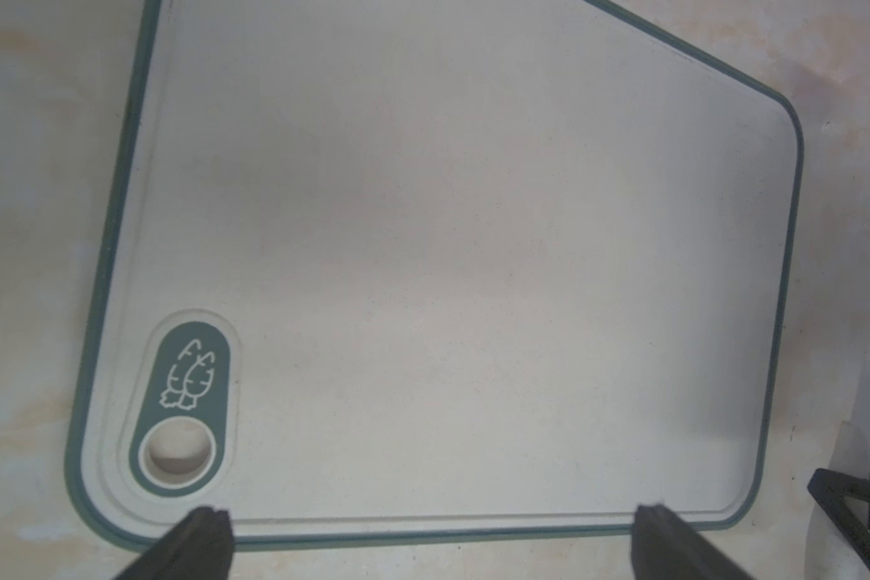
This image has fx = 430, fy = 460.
offset from gripper axis to the board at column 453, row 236	1 in to the right and 0 in up
the board forward distance from tips along the approach axis	5 in
